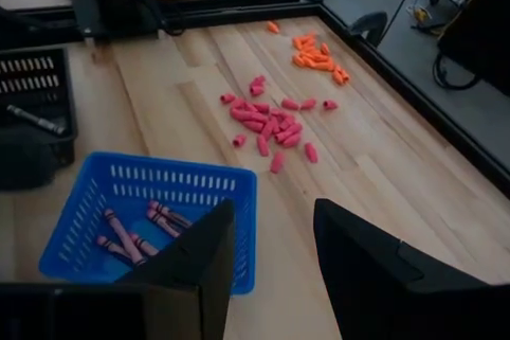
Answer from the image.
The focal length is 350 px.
> I want to know the distance between the gripper fingertips and the black tray @ column 8, row 118.
Distance from the fingertips to the black tray @ column 8, row 118: 15.9in.
